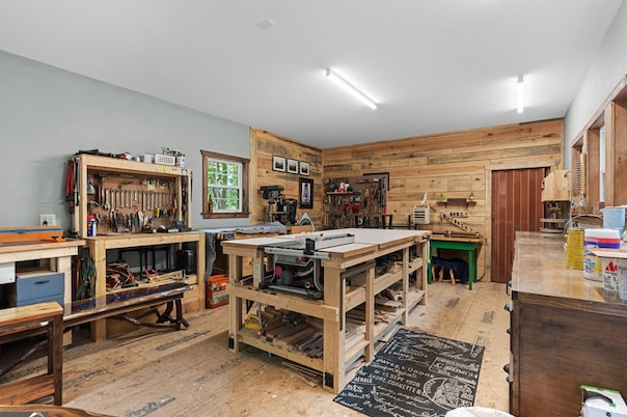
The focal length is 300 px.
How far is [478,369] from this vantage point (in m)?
2.44

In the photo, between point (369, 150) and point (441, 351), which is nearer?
point (441, 351)

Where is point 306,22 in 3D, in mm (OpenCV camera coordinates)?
(-54, -1494, 2451)

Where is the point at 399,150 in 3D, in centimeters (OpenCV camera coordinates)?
(180, -121, 636)

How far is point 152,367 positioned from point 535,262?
295cm

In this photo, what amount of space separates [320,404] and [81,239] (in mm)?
2858

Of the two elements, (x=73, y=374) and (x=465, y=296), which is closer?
(x=73, y=374)

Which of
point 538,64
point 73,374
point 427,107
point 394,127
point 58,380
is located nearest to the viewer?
point 58,380

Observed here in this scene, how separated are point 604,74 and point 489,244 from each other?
11.3 ft

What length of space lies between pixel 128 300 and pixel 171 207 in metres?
1.60

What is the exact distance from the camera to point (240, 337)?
8.93ft

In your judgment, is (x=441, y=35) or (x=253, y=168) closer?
(x=441, y=35)

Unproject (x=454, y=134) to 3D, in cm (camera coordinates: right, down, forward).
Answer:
(267, -141, 576)

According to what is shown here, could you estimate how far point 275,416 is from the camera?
189cm

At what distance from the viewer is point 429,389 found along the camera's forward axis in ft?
7.13

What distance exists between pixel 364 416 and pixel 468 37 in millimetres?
3096

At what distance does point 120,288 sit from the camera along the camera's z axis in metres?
3.29

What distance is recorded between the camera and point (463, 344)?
2.89m

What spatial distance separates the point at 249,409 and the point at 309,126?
4.47 metres

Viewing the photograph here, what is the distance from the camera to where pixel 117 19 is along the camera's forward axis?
2.40m

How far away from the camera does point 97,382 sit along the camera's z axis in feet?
7.49

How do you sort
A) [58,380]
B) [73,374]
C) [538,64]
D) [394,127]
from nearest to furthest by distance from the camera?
[58,380]
[73,374]
[538,64]
[394,127]

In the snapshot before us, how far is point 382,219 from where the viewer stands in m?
6.33
